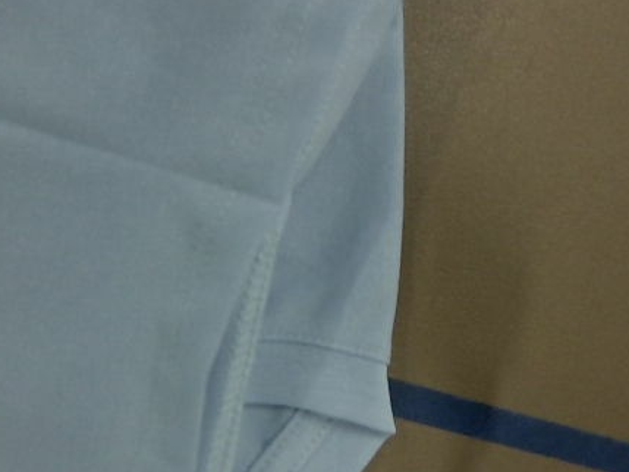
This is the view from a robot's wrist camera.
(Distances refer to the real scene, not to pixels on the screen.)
The segment joining the spot at pixel (x=471, y=307) and the spot at pixel (x=508, y=257) has a length of 18 millimetres.
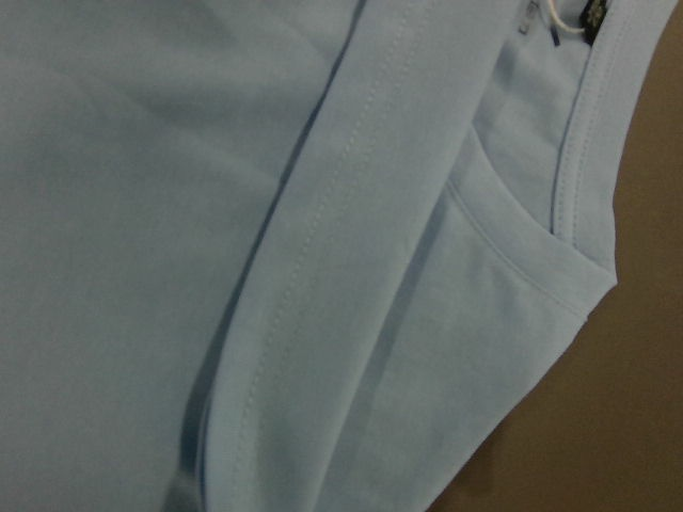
The segment joining the spot at pixel (x=217, y=136) and the spot at pixel (x=492, y=31) has a length of 96 millimetres.
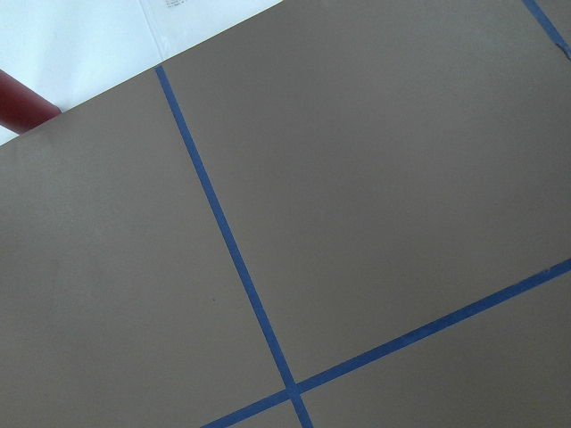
The segment joining the spot at pixel (x=127, y=311) and the spot at pixel (x=6, y=383) has a length of 156 millimetres.
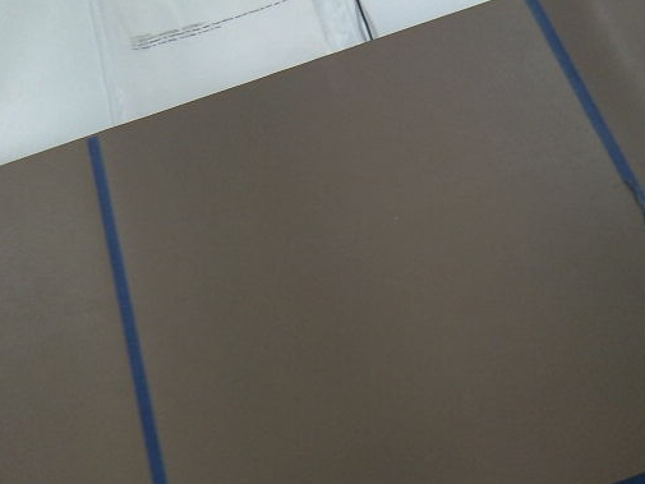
The segment joining the spot at pixel (x=289, y=125) and the spot at pixel (x=539, y=153) has a length of 207 millimetres.
